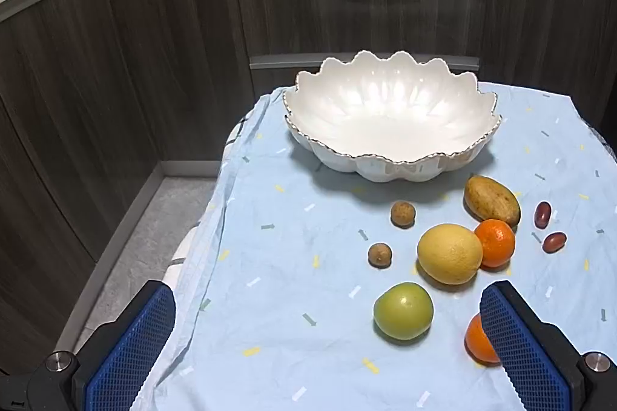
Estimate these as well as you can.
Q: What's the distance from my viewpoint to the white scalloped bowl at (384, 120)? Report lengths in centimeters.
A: It's 54 centimeters away.
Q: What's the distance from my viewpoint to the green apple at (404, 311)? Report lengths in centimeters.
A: It's 27 centimeters away.
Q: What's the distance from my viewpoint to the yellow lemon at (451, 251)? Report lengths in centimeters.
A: It's 30 centimeters away.
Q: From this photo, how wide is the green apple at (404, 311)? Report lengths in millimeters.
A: I'd estimate 46 millimeters.
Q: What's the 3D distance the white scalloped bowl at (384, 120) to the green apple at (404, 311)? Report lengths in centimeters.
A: I get 33 centimeters.
